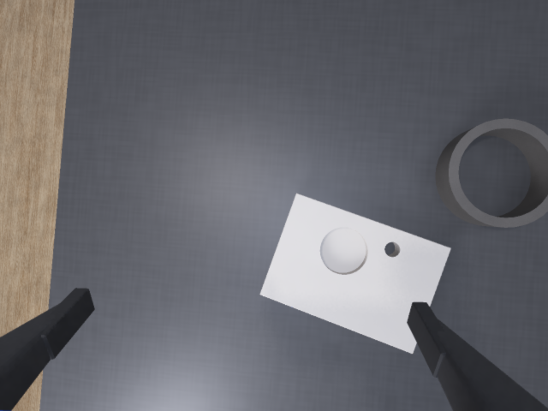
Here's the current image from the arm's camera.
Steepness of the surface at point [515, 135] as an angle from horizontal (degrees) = 90 deg
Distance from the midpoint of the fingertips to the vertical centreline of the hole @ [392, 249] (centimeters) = 10.2 centimetres
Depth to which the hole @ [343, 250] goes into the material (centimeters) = 0.9 centimetres
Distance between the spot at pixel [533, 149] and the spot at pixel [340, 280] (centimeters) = 20.4 centimetres
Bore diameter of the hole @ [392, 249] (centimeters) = 1.4 centimetres
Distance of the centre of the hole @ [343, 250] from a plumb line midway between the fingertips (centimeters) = 5.9 centimetres
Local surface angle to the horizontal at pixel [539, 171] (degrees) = 90 deg
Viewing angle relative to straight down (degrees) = 5 deg
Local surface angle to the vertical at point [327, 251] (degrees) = 90 deg
